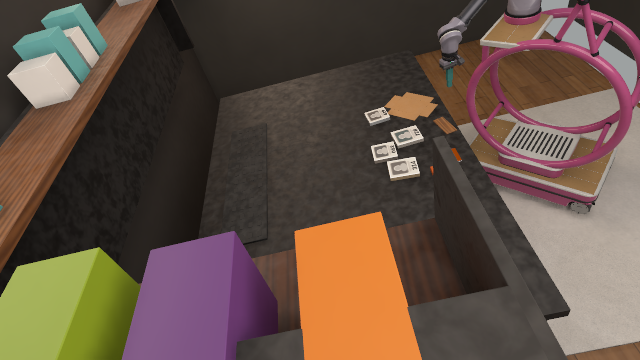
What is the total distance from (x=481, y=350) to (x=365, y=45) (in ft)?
12.581

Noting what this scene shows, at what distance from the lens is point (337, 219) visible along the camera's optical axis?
5.866 ft

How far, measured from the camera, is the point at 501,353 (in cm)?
39.7

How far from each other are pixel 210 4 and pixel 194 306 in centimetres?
357.3

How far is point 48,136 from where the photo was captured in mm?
1252

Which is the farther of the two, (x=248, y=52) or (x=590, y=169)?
(x=248, y=52)

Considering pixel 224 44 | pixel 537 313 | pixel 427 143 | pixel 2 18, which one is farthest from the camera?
pixel 224 44

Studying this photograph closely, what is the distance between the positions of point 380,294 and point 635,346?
79.40 inches

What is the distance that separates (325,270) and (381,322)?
0.333 feet

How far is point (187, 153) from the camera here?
9.945 ft

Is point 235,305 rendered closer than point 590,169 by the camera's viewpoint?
Yes

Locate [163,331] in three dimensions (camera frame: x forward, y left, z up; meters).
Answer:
(0.469, 0.188, -0.182)

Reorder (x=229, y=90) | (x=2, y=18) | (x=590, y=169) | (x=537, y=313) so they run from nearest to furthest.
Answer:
(x=537, y=313), (x=2, y=18), (x=590, y=169), (x=229, y=90)

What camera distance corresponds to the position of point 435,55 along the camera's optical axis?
155.98 inches

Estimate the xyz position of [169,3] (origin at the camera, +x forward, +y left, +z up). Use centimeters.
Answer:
(278.6, 107.6, 126.2)

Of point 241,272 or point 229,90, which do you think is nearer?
point 241,272

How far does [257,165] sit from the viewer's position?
85.56 inches

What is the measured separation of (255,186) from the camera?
2.053 m

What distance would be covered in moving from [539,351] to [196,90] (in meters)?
3.595

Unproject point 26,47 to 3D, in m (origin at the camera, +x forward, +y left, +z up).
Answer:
(1.393, 1.049, 0.474)

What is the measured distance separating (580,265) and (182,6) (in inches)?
141.52

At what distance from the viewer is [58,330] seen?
467 mm

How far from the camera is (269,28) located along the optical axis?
3697mm
